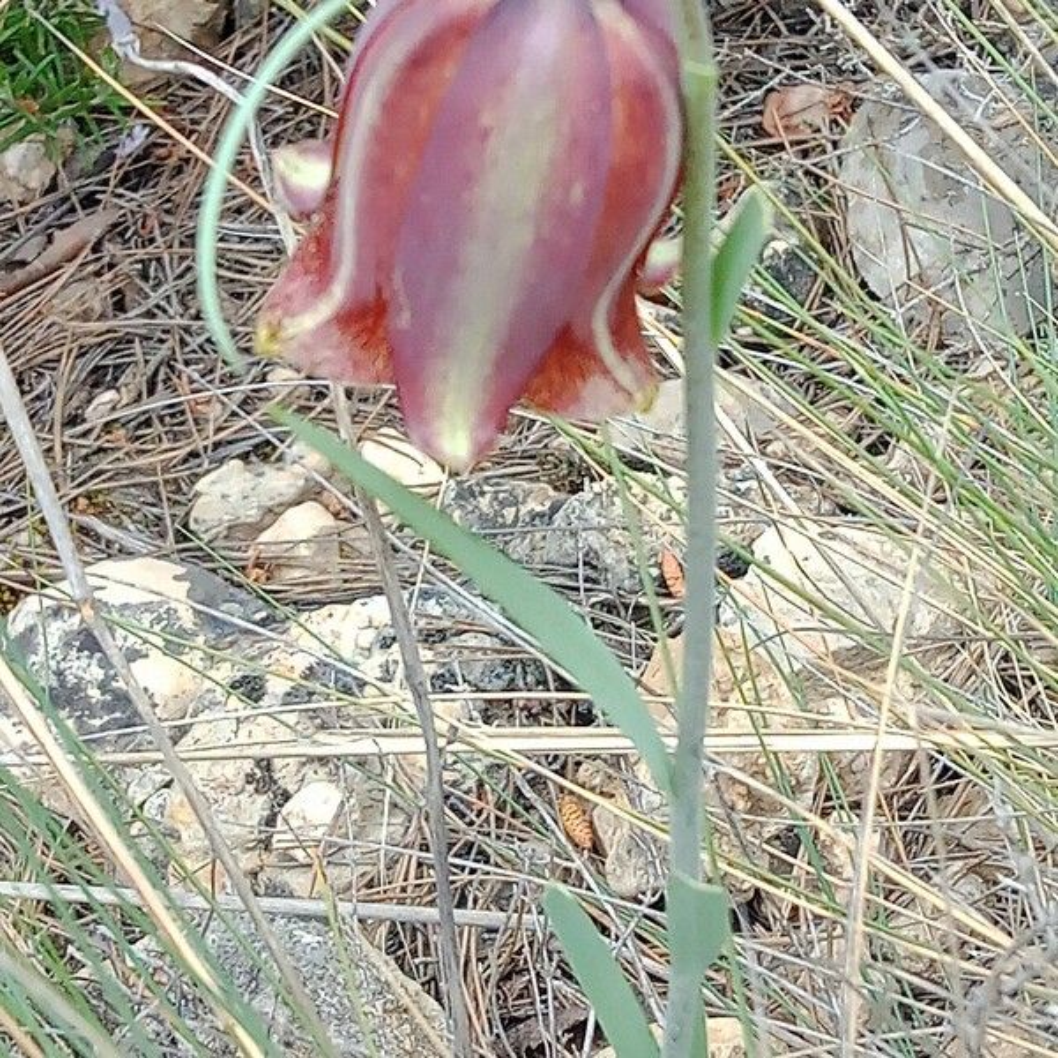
How much distance separates the camera from the narrow green leaf at (510, 596), in meters? Just the number. Answer: 0.251
